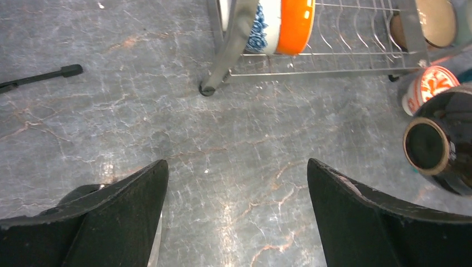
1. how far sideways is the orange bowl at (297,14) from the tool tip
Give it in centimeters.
6.4 centimeters to the right, more or less.
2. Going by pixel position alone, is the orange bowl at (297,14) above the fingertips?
Yes.
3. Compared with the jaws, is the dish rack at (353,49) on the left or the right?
Right, I think.
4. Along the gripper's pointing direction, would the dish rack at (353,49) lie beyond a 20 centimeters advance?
Yes
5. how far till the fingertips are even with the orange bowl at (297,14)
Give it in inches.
7.0 inches forward.
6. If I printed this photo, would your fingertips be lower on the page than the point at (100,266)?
No.
